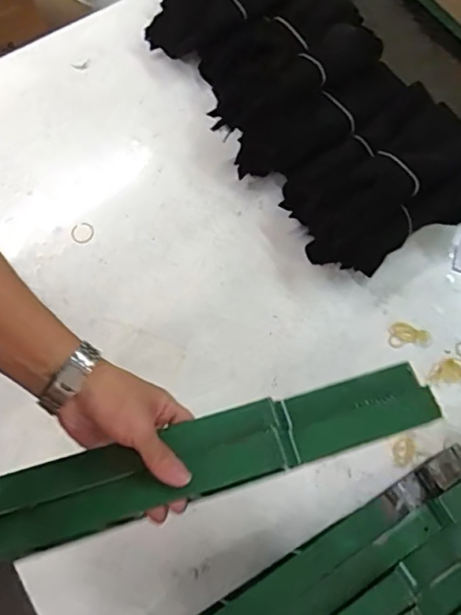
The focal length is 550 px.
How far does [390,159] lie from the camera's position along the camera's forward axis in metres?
0.718

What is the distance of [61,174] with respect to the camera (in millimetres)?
831

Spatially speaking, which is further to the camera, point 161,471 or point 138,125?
point 138,125

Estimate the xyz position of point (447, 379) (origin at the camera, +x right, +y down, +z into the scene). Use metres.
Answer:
(0.276, 0.090, 0.715)

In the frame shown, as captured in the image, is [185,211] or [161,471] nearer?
[161,471]

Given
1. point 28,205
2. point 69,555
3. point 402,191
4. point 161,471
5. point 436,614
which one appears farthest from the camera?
point 28,205

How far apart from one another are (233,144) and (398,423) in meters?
0.482

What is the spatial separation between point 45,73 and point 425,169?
2.033 ft

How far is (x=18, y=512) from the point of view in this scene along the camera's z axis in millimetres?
475

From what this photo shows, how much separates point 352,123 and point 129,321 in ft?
1.363

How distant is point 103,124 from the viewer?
33.78 inches

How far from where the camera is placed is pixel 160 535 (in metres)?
0.662

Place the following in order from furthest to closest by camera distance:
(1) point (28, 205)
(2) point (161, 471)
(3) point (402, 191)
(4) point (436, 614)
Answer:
1. (1) point (28, 205)
2. (3) point (402, 191)
3. (4) point (436, 614)
4. (2) point (161, 471)

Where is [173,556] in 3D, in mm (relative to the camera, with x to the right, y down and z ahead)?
(-67, 288, 647)

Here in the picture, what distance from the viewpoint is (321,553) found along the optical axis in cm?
61.0

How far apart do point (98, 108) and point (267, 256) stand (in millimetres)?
373

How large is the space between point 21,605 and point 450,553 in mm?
914

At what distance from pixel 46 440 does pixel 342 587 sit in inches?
15.22

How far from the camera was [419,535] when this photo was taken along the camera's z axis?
2.029 feet

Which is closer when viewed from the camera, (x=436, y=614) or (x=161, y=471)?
(x=161, y=471)

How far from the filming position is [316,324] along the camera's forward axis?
0.751m

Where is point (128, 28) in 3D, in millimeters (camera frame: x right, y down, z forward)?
(-175, -478, 908)

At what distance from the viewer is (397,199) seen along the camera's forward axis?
2.341 feet
